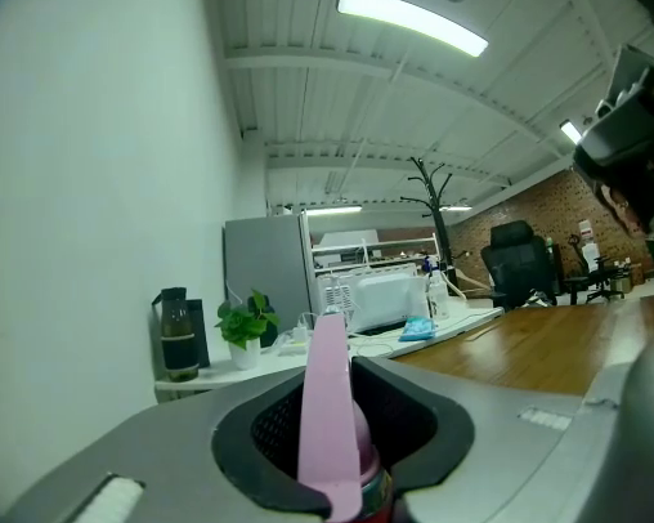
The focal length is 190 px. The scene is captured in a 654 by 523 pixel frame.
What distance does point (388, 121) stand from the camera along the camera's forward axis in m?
1.956

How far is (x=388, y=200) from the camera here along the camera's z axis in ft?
12.534

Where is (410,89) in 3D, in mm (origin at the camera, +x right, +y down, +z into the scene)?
(844, -1747, 1500)

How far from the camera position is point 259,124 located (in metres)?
1.795

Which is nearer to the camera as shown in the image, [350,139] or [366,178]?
[350,139]

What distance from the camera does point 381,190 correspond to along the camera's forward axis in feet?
11.248

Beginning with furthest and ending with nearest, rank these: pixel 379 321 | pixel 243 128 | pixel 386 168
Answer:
pixel 386 168 → pixel 243 128 → pixel 379 321

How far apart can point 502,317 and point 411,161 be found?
9.633 ft

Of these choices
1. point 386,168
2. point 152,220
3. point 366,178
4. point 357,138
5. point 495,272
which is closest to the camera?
point 152,220

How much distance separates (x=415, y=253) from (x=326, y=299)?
3606mm

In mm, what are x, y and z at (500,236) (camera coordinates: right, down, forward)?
(1263, -183, 1139)

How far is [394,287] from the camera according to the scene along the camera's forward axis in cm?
73.0

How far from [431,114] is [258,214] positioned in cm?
228.9

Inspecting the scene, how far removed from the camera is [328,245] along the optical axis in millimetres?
3548

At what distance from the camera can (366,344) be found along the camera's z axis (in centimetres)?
57.1

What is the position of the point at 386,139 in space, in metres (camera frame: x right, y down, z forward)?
(0.788, -1.602, 2.252)

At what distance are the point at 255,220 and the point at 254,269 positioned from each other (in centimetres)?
30.8

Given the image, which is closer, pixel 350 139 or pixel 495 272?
pixel 495 272

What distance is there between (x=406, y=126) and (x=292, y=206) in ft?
7.870

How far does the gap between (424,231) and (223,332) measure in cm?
423.2

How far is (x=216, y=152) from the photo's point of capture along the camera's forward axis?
1022 millimetres

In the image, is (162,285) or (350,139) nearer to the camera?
(162,285)

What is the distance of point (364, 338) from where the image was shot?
25.46 inches
